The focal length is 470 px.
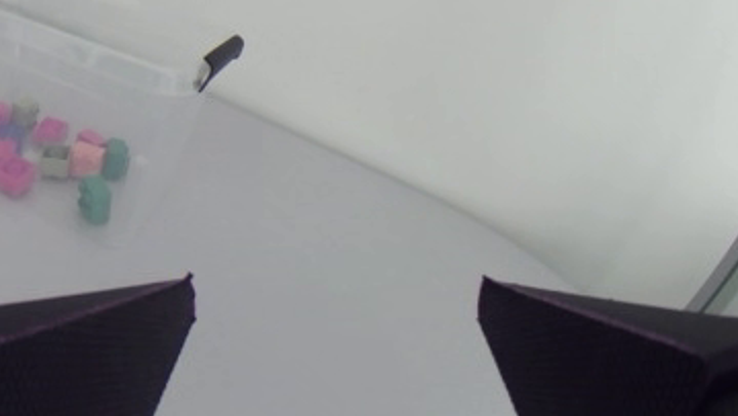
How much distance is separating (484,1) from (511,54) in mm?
90

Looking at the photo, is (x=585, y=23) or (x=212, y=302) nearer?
(x=212, y=302)

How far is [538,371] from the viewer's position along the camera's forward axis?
0.261 feet

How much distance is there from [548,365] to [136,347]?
2.92 inches

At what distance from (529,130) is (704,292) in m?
0.382

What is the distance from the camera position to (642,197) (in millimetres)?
727

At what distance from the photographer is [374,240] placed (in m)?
0.565

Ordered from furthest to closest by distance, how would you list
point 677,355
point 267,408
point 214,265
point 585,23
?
1. point 585,23
2. point 214,265
3. point 267,408
4. point 677,355

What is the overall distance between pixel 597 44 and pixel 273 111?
53.1cm

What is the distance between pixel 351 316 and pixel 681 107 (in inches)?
25.40

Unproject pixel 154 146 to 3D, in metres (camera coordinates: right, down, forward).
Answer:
(-0.151, -0.042, 0.304)

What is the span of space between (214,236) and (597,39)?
60.9 centimetres

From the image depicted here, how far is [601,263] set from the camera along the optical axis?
793mm

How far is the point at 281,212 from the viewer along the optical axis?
1.746ft

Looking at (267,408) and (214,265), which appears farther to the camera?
(214,265)

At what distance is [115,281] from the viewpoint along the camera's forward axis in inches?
13.11

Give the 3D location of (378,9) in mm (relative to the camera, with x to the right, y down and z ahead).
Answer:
(16, -294, 648)

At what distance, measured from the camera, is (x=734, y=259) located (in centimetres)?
51.8

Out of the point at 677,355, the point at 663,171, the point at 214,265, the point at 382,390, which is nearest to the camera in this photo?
the point at 677,355

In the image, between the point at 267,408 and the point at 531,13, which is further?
the point at 531,13

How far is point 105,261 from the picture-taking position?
34.5 cm

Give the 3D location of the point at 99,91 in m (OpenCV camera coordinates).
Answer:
(-0.184, -0.078, 0.274)

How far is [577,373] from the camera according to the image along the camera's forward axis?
2.65 inches
